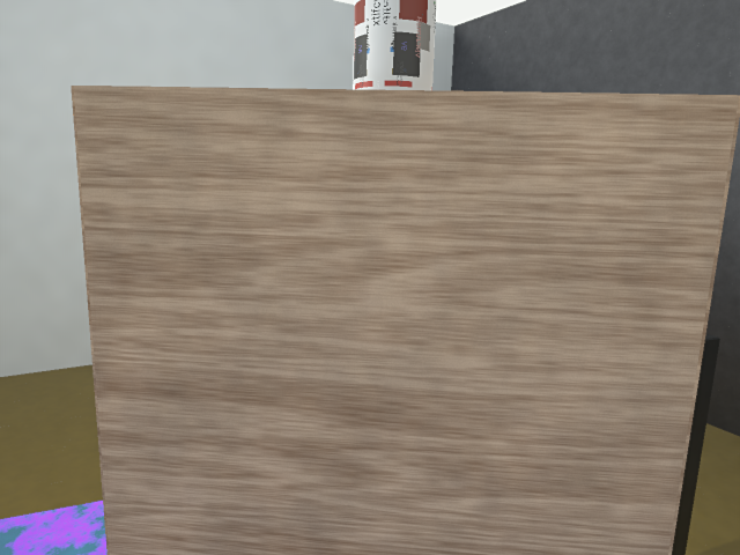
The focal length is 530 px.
### Compute the depth of point <515, 116> in camera coordinates. (Unit: cm) No need to be exact. Write numbers in words.
Thirty-one centimetres

### Compute the depth of point <145, 524> in camera coordinates. (Unit: cm) No need to be exact. Write numbers in words.
Thirty-nine centimetres

### Compute the depth of point <232, 459> in camera coordinates. (Unit: cm) No need to be exact. Write numbers in words.
Thirty-seven centimetres

### Compute the depth of point <681, 269> in camera coordinates. (Unit: cm) No need to be exact. Write numbers in words.
Thirty-two centimetres

### Compute the depth of point <140, 113> in camera coordinates. (Unit: cm) No need to be exact. Write numbers in words.
Thirty-three centimetres

### Compute the depth of point <245, 149> in camera coordinates. (Unit: cm) No need to be exact. Write numbers in words.
Thirty-three centimetres

### need distance point <245, 149> to point <384, 84>
(Unit: cm) No need to be exact. Write numbers in words.
Fifteen centimetres

